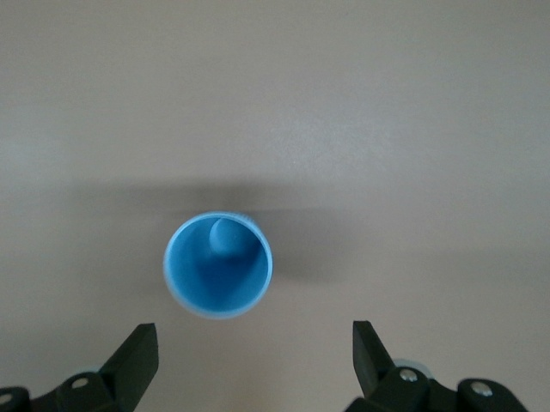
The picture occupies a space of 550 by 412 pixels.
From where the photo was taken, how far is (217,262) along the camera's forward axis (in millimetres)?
351

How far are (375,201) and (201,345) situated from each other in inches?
9.71

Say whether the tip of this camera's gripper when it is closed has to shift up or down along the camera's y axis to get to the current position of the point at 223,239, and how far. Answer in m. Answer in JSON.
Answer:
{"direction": "up", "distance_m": 0.026}

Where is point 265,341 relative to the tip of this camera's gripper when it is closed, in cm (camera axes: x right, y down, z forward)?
(-0.3, 8.9, 20.3)

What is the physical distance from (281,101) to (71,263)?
28.2 cm

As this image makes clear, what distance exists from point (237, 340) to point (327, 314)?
0.104 m

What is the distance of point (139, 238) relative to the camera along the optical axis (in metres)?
0.353

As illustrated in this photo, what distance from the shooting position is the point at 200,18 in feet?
1.068

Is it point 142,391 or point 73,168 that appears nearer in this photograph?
point 142,391

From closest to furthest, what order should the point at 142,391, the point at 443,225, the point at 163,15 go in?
the point at 142,391
the point at 163,15
the point at 443,225

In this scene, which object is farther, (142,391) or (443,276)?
(443,276)

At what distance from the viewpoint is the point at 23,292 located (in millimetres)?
359

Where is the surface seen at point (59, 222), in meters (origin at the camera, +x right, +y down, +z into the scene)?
(-0.231, 0.016, 0.350)

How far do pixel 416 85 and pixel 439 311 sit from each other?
243mm

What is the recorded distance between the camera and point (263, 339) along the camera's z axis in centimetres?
36.7

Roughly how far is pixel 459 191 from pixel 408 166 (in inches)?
2.42

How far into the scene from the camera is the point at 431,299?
1.191ft

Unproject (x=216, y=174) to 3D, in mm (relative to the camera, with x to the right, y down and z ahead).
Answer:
(-63, -34, 345)

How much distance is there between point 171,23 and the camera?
0.326m

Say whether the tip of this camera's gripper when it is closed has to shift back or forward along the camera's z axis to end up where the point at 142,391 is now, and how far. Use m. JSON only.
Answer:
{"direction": "back", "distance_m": 0.031}

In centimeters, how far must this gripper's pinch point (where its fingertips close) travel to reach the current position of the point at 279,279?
19.6

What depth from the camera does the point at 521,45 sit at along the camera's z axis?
330 mm

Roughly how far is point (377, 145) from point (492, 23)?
0.536 ft

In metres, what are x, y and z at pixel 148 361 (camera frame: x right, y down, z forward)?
(-0.054, 0.065, 0.138)

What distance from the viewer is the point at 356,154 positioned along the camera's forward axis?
0.343m

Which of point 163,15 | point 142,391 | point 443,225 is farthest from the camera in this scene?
point 443,225
